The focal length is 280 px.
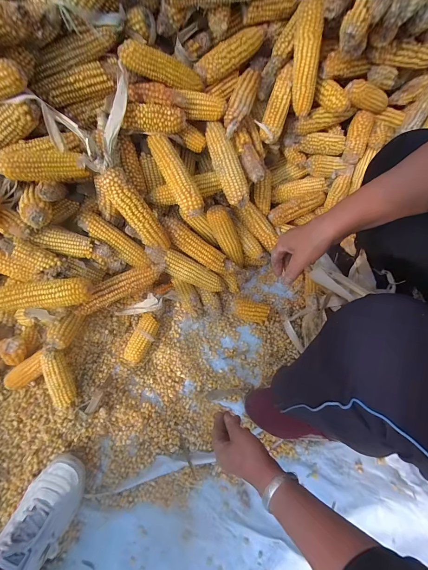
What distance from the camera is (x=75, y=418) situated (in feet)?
1.856

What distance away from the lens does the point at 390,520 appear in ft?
1.847

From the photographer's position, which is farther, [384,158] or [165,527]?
[165,527]

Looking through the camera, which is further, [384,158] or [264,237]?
[264,237]

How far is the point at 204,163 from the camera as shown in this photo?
2.123ft

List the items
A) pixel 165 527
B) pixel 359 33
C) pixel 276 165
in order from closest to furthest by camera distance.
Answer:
pixel 359 33, pixel 165 527, pixel 276 165

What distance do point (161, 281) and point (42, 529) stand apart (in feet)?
1.644

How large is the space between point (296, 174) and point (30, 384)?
0.801 metres

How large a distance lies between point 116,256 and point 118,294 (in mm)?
84

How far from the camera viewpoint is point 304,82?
549 mm

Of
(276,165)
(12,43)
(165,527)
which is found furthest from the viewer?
(276,165)

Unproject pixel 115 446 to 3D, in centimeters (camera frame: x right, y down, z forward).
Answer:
(-20.6, 33.9, 58.0)

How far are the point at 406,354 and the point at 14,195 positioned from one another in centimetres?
64.3

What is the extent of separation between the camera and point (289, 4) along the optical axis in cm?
52.3

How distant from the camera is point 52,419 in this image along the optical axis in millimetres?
567

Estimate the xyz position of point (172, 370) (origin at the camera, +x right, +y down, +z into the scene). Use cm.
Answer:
(-10.0, 20.7, 66.5)

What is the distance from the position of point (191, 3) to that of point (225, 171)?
10.71 inches

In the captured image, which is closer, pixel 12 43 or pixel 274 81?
pixel 12 43

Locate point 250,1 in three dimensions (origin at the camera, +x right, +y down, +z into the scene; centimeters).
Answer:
(6.4, -50.1, 48.8)

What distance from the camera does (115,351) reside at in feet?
2.139

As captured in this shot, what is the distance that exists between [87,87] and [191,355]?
0.575m

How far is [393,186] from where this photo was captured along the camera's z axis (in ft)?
1.075

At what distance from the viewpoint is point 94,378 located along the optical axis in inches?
24.37
